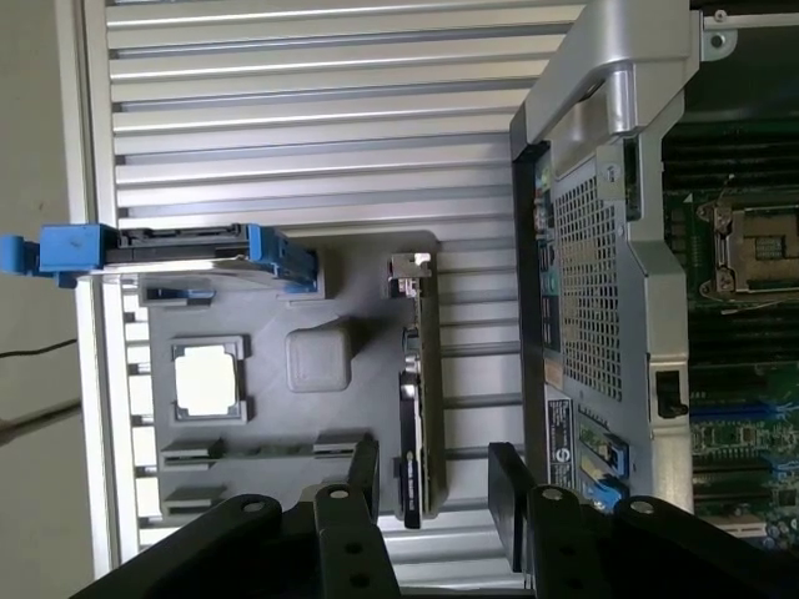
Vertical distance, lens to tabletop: 37.2 centimetres
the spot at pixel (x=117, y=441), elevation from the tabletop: 0.0 centimetres
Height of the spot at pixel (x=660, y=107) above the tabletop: 16.6 centimetres
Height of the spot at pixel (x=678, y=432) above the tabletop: 17.0 centimetres
